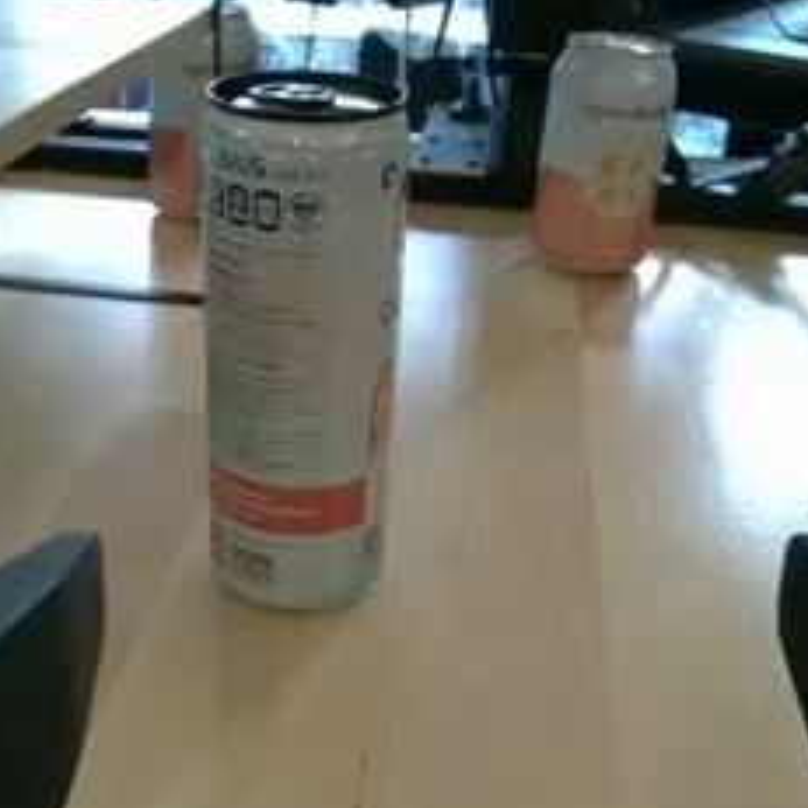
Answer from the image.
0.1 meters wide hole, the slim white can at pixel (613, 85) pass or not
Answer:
yes
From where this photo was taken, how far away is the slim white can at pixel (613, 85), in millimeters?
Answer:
578 millimeters
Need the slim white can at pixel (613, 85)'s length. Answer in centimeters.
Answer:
12.1 centimeters
